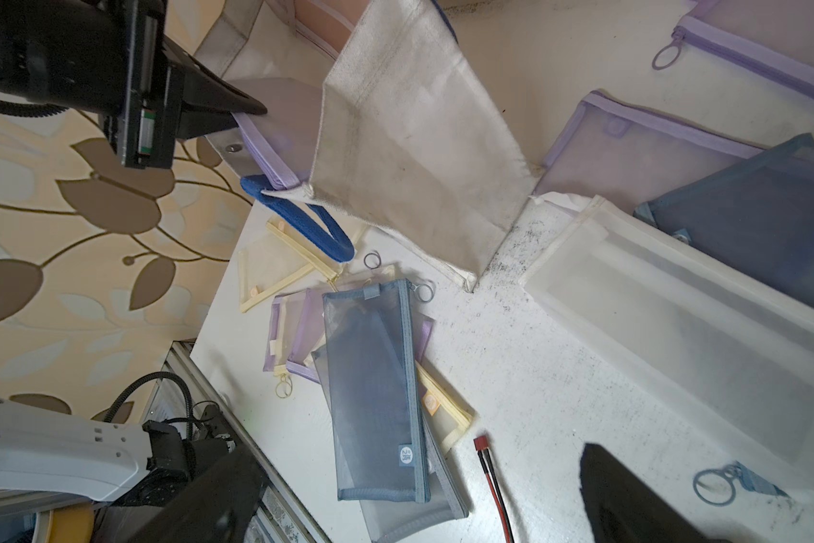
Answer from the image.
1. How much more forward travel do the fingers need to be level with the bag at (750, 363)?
about 0.118 m
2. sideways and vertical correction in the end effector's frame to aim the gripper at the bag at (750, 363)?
0.237 m to the right, 0.061 m down
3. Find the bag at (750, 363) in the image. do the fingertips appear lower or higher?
lower
